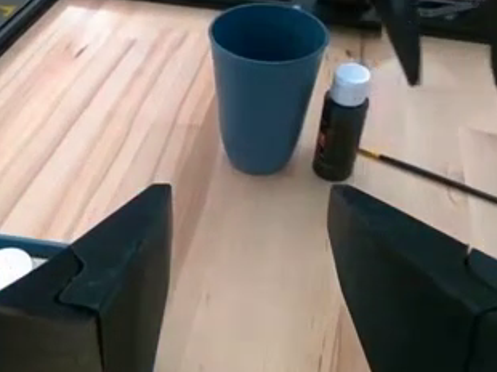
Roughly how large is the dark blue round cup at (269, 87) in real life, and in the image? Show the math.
Physical size ≈ 13.5 cm
Endpoints: (269, 5), (269, 173)
Size in the image = 173 - 5 = 168 px
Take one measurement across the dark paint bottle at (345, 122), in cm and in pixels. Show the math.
Physical size ≈ 3.2 cm
Endpoints: (320, 117), (362, 126)
Size in the image = sqrt((362 - 320)^2 + (126 - 117)^2) = 43 px
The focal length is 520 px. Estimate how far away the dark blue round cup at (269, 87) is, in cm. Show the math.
Depth = focal length * physical size / size in the image = 520 * 13.5 / 168 = 41.8 cm
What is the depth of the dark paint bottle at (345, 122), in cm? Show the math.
Depth = focal length * physical size / size in the image = 520 * 3.2 / 43 = 38.7 cm
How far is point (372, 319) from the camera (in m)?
0.085
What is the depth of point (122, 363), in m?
0.069
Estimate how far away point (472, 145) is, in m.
0.463
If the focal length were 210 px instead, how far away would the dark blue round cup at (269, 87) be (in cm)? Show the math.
Depth = focal length * physical size / size in the image = 210 * 13.5 / 168 = 16.9 cm
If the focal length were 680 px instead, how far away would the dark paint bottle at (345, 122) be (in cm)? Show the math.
Depth = focal length * physical size / size in the image = 680 * 3.2 / 43 = 50.6 cm
